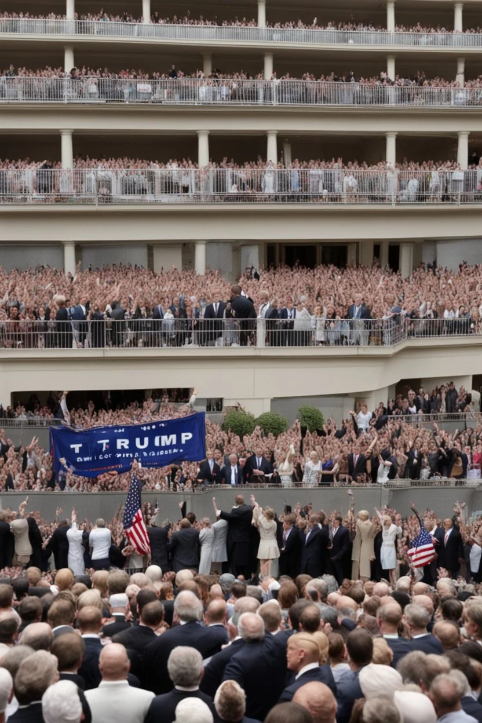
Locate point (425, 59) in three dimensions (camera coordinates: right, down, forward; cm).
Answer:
(717, -1174, 4244)

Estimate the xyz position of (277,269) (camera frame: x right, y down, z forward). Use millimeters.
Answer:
(1321, -3372, 39875)

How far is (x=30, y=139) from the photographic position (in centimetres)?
4103

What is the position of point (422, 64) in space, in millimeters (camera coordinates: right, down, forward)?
(7151, -11751, 43156)

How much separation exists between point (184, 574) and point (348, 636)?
337 cm

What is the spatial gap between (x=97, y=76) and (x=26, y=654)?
31.9 metres

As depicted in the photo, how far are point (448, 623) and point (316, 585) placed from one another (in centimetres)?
236

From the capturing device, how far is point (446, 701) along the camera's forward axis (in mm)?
7469

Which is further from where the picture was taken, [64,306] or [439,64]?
[439,64]

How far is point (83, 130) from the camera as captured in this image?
37781 millimetres

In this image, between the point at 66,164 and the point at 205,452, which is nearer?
the point at 205,452

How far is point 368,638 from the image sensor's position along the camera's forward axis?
854cm

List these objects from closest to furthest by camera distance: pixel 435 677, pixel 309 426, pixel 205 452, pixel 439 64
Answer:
pixel 435 677, pixel 205 452, pixel 309 426, pixel 439 64

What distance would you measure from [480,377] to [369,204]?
7145 mm

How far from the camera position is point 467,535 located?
18.2 metres

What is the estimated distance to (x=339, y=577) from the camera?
733 inches

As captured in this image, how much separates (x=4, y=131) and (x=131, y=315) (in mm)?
11617

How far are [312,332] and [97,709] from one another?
23.3 metres

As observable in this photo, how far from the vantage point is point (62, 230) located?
119 feet

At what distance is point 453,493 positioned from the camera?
23328 mm

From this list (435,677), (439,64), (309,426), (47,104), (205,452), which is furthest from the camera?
(439,64)

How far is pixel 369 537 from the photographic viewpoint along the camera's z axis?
18.3 metres

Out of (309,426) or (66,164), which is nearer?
(309,426)
